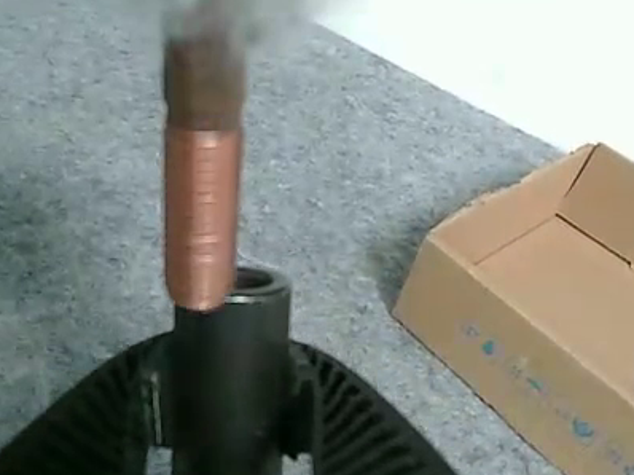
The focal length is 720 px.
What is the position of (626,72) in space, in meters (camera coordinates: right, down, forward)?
(0.182, -0.097, 0.436)

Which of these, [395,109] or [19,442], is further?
[395,109]

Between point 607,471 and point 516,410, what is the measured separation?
0.123 feet

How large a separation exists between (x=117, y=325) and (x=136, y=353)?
0.599 feet

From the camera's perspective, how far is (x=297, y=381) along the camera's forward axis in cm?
11.7

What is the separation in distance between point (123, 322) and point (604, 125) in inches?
12.76

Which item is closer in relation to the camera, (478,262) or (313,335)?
(313,335)

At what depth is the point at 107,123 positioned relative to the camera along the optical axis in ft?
1.271

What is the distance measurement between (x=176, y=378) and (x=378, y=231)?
0.874 feet

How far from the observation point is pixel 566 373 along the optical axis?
270 mm

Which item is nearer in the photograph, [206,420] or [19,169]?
[206,420]

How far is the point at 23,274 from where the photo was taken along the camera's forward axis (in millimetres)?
296

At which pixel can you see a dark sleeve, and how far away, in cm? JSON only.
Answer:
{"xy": [230, 384], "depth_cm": 11.0}

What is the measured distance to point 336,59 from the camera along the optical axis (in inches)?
20.00

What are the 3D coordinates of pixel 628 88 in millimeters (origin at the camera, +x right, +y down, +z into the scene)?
(184, -89, 440)

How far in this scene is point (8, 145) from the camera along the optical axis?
356 millimetres

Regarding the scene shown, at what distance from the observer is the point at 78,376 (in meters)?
0.266

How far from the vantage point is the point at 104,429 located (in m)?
0.097
